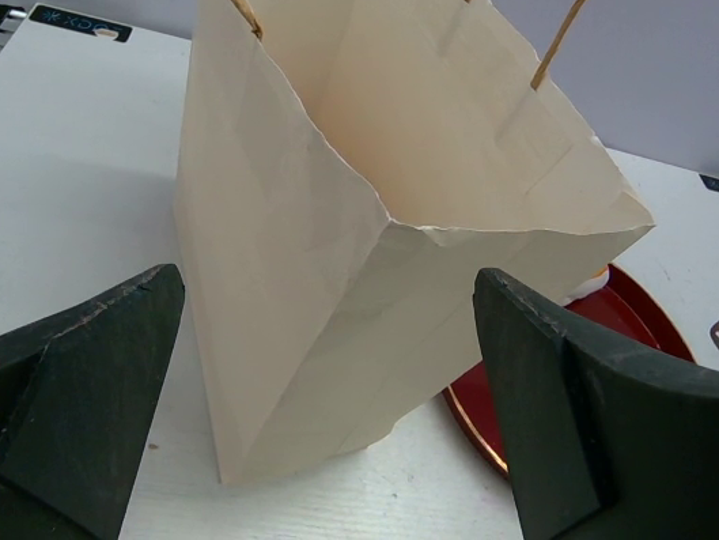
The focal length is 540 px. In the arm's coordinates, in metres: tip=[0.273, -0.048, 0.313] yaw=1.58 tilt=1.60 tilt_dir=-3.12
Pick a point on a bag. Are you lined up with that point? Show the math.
Bag: pixel (386, 146)
Where the gripper would land if it went straight down: (203, 516)
Gap right in the image ≈ 0.076 m
Gap up in the image ≈ 0.214 m
Image right, in the arm's axes = (cos(yaw), sin(yaw)) = (cos(1.58), sin(1.58)) = (-0.009, 1.000)
Image up, in the arm's axes = (-sin(yaw), cos(yaw)) = (-1.000, -0.009)
Move = gap right × image right + gap up × image up = 0.076 × (-0.009, 1.000) + 0.214 × (-1.000, -0.009) = (-0.215, 0.074) m
Goal = tip + move = (0.273, -0.048) + (-0.215, 0.074) = (0.058, 0.026) m
Distance to move = √((-0.215)² + 0.074²) = 0.227 m
Lined up (within 0.02 m)? 0.227 ≥ 0.02, so no
